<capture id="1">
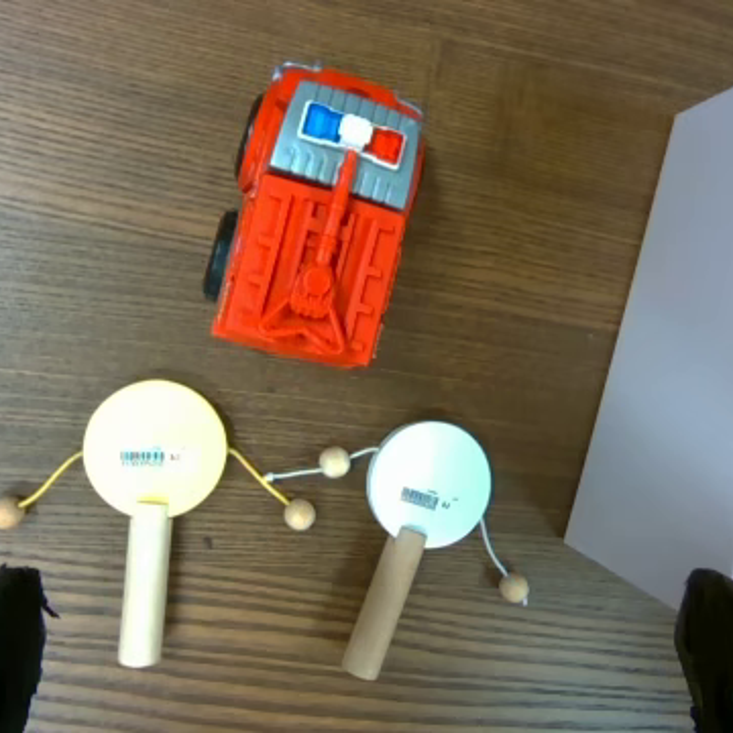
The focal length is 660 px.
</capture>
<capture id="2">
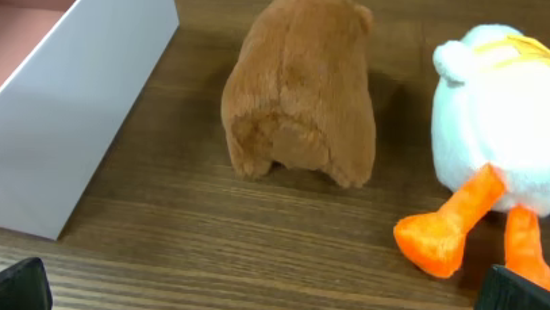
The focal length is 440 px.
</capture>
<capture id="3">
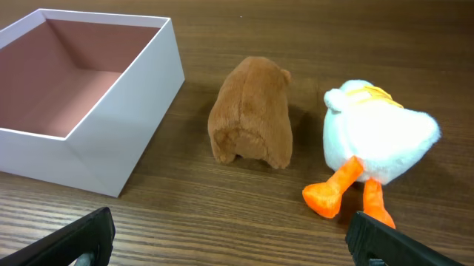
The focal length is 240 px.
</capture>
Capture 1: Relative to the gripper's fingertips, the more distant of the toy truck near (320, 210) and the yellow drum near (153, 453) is the yellow drum.
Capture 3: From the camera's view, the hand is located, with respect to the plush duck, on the left.
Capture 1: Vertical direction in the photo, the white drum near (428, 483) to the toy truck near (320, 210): up.
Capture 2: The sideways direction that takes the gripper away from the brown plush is left.
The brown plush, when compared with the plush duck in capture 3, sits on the left.
